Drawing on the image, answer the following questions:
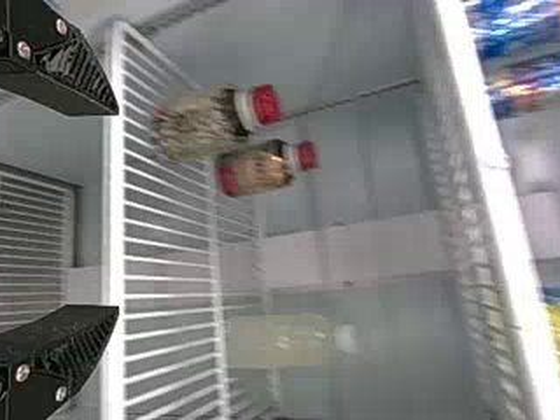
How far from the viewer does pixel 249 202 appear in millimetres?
652

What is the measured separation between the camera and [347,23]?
435 millimetres

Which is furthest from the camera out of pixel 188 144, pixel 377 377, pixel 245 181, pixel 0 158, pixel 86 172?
pixel 86 172

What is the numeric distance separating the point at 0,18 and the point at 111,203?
0.759ft

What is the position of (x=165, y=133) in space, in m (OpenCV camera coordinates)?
(-0.115, -0.077, 0.373)

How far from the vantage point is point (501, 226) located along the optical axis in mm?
213

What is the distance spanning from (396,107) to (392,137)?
0.155 ft

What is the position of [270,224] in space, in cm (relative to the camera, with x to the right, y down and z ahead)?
(-1.8, 2.5, 64.8)

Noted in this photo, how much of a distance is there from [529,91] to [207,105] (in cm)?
31.1

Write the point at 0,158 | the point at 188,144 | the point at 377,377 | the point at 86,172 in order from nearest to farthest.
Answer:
the point at 188,144 → the point at 377,377 → the point at 0,158 → the point at 86,172

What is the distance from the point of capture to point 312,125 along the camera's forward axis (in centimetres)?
64.6

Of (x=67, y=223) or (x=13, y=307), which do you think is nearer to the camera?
(x=13, y=307)

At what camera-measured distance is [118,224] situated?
0.318 meters

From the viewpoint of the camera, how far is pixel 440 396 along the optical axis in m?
0.522

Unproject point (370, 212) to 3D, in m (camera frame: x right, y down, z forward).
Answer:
(0.136, 0.004, 0.594)

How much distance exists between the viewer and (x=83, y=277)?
0.762 m

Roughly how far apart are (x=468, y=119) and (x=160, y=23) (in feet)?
1.053

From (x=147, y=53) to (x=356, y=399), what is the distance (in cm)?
53.8

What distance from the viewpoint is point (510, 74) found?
38.9 centimetres

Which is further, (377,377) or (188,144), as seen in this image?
(377,377)

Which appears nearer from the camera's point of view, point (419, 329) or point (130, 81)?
point (130, 81)

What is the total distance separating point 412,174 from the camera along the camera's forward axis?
1.914 feet

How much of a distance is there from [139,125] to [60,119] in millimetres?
254
